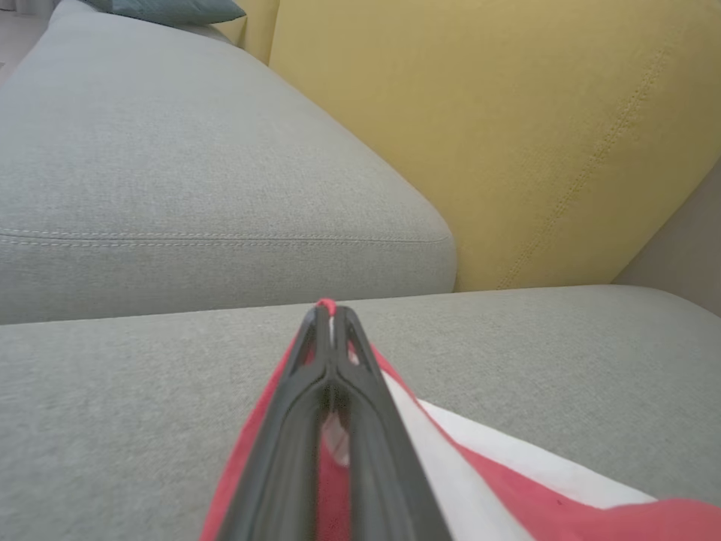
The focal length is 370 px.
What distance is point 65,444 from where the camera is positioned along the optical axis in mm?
112

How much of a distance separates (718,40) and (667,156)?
12.2 cm

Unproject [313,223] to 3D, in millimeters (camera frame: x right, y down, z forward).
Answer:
(-48, -47, 372)

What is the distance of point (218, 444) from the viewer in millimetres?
129

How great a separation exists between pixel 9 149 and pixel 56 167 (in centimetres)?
5.4

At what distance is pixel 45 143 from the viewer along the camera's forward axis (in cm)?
29.8

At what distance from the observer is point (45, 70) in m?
0.45

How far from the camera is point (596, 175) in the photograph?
44.5 centimetres

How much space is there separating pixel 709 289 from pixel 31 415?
0.80m

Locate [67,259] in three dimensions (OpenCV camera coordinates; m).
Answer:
(-0.216, -0.009, 0.250)

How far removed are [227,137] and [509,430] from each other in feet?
1.30

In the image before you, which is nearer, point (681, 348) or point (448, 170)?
point (681, 348)

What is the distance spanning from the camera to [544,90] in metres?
0.46

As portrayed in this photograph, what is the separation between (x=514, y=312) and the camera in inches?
12.04

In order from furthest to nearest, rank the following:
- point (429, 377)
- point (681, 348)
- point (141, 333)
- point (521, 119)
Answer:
point (521, 119), point (681, 348), point (429, 377), point (141, 333)

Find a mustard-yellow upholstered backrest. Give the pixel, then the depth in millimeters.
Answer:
[508, 135], 499 millimeters

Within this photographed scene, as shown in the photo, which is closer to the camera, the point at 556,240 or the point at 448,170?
the point at 556,240

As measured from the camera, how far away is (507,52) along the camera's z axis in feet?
1.65
